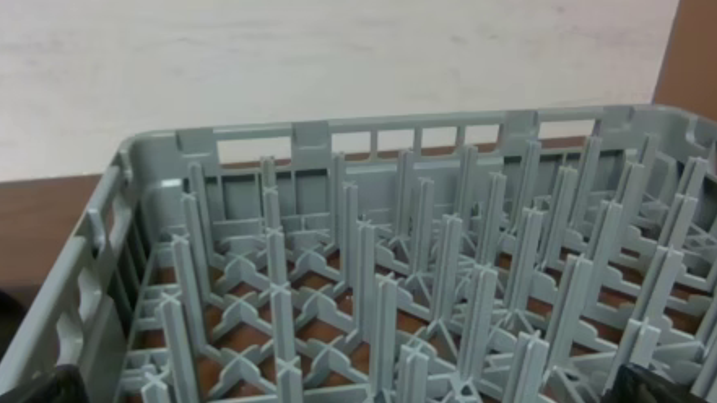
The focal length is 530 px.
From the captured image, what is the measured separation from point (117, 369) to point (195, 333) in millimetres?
47

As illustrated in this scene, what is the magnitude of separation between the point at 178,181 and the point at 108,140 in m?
0.187

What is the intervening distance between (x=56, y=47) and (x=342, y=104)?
11.61 inches

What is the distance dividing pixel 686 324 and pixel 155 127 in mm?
513

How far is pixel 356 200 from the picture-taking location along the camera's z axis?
39.8 cm

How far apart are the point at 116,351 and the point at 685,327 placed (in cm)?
36.6

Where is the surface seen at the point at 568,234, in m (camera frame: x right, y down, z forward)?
(0.174, 0.028, 0.445)

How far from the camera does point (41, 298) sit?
9.00 inches

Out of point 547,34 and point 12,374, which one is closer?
point 12,374

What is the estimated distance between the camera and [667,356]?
1.063 feet

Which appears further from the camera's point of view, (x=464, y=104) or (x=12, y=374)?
(x=464, y=104)

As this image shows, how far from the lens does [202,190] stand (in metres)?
0.426

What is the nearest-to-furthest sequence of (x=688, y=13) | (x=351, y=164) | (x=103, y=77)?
1. (x=351, y=164)
2. (x=103, y=77)
3. (x=688, y=13)

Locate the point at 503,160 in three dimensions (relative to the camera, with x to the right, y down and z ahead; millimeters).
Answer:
(122, -35, 453)

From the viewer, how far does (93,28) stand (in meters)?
0.509

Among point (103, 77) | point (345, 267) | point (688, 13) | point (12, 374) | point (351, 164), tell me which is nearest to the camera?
point (12, 374)

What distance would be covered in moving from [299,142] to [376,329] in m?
0.199

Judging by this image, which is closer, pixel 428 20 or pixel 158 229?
pixel 158 229

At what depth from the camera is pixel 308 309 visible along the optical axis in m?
0.353

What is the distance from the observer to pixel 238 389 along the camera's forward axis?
298 mm

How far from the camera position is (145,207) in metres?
0.406

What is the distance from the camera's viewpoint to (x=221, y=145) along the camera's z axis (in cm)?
58.8

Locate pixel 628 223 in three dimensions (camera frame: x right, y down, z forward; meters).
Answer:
(0.228, 0.019, 0.453)
